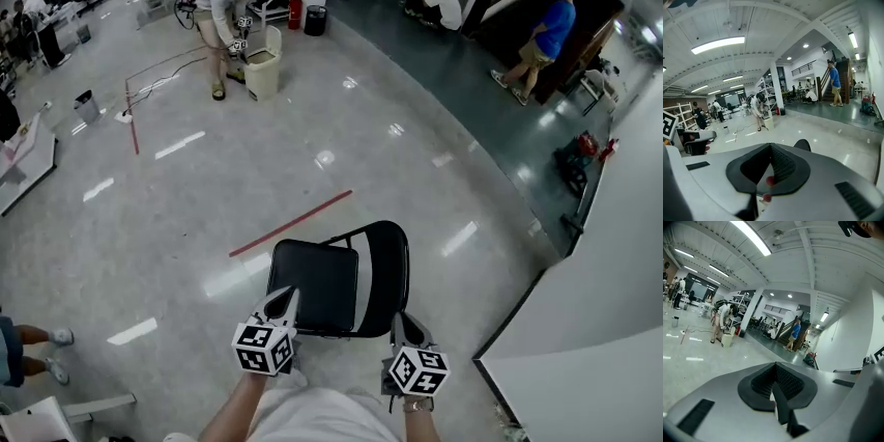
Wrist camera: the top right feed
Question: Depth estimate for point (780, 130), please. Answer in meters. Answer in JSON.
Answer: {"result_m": 2.075}

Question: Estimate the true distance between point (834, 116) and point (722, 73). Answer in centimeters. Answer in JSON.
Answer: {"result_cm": 514.2}

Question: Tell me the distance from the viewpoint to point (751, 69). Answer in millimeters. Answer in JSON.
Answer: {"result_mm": 3711}

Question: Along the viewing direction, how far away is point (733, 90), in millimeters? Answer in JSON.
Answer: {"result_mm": 4281}

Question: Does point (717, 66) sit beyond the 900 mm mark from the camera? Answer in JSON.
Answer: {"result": true}

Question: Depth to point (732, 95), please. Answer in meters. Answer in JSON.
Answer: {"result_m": 4.284}

